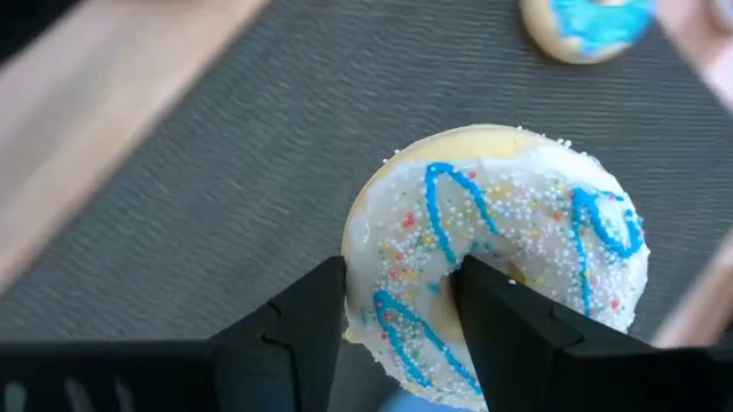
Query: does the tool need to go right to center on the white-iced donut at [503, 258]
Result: Yes
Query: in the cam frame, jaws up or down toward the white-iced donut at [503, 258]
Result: Up
